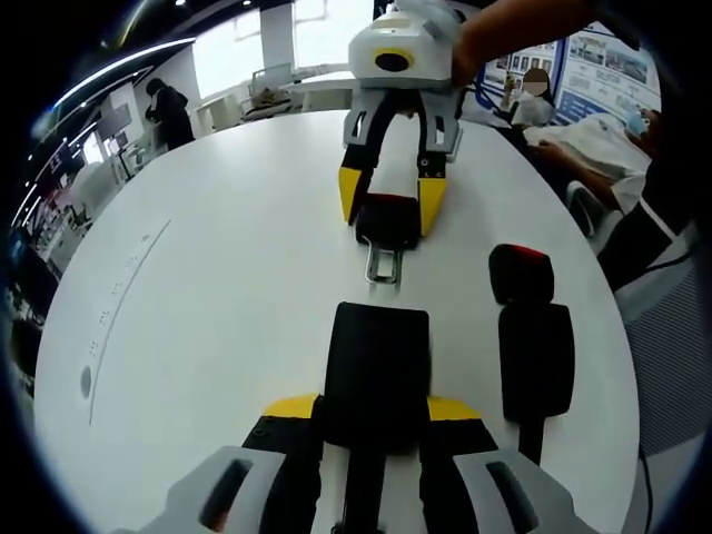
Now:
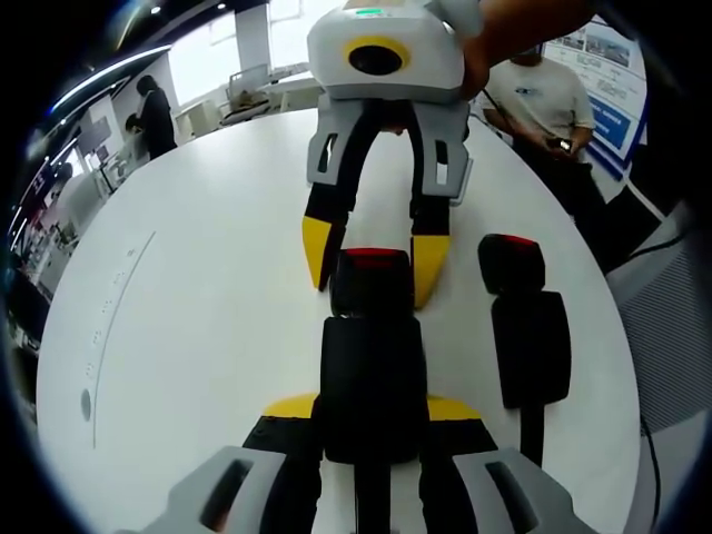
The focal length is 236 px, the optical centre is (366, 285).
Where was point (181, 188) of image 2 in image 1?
[200, 179]
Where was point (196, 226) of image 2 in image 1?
[212, 216]
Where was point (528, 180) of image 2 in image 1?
[543, 194]
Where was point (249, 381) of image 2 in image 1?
[253, 370]
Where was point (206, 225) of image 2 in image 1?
[222, 216]
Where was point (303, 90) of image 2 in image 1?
[324, 91]
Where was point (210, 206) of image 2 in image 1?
[228, 198]
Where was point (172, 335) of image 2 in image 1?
[180, 320]
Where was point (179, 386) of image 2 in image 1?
[182, 371]
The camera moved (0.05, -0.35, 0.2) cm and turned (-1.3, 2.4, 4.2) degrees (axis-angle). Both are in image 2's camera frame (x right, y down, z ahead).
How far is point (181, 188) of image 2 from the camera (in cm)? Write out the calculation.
In image 1: (200, 179)
Lens distortion: too large to triangulate
Depth ~ 28.0 cm
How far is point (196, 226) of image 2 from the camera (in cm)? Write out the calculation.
In image 1: (212, 216)
Lens distortion: too large to triangulate
Depth ~ 21.7 cm
